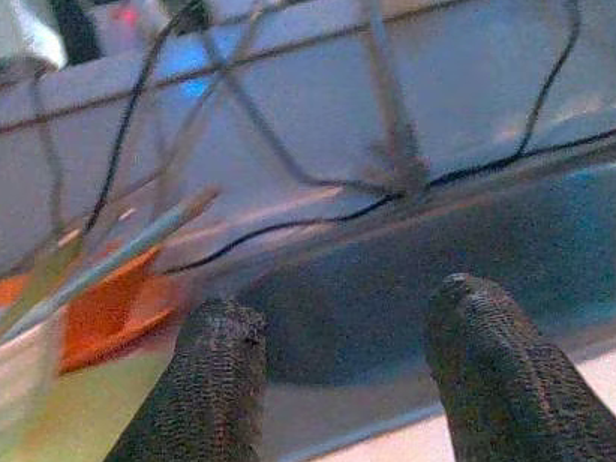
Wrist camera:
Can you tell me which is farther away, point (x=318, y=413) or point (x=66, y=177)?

point (x=66, y=177)

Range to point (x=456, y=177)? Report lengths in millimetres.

715 mm

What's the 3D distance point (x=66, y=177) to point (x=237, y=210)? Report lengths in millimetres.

181 mm

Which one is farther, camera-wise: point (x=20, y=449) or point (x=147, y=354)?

point (x=147, y=354)

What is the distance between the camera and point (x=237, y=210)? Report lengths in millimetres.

674 mm

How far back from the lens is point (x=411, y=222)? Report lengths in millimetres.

620 mm

